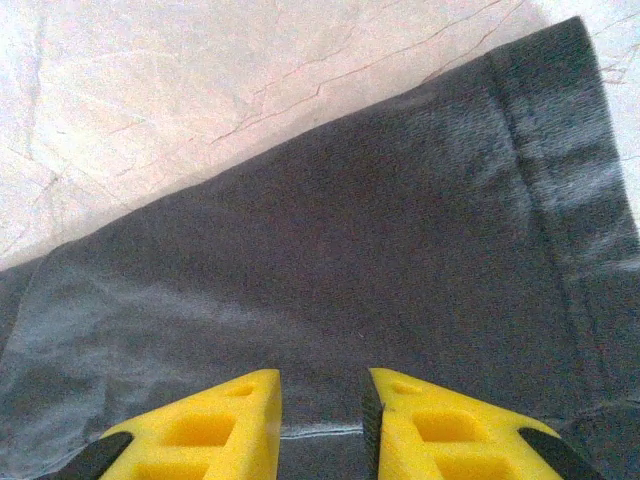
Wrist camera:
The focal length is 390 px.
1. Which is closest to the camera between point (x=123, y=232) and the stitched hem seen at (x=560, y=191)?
The stitched hem seen at (x=560, y=191).
